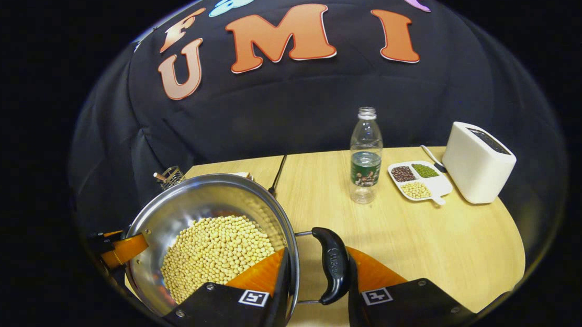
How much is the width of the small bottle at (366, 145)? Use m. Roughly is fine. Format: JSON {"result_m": 0.06}
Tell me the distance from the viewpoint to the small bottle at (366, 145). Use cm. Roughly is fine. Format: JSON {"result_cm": 28}
